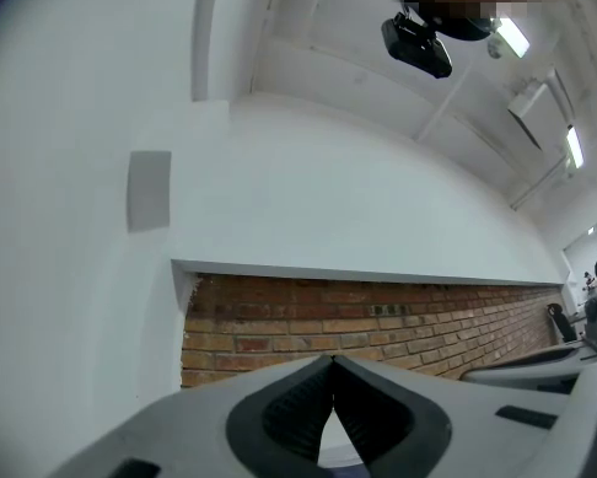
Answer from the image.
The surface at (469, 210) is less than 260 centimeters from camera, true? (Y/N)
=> Y
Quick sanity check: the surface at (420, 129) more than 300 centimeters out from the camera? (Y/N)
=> N
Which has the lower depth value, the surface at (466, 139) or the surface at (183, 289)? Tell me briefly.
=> It looks like the surface at (183, 289) is nearer.
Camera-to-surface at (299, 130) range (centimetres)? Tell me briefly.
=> Somewhere near 110 centimeters.
